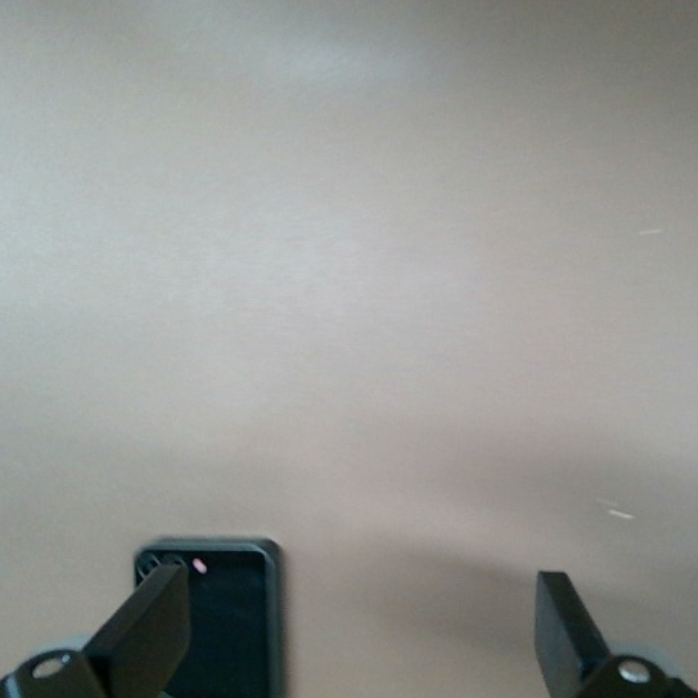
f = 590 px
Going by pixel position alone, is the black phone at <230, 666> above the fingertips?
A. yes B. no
B
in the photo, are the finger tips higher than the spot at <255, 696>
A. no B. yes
B
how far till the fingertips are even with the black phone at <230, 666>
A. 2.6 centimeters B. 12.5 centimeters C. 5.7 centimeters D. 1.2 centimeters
B
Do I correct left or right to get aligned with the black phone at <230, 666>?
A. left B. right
A
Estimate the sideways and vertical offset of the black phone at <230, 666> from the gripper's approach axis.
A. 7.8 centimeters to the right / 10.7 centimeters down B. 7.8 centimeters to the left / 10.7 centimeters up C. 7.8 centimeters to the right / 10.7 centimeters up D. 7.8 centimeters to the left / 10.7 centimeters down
D
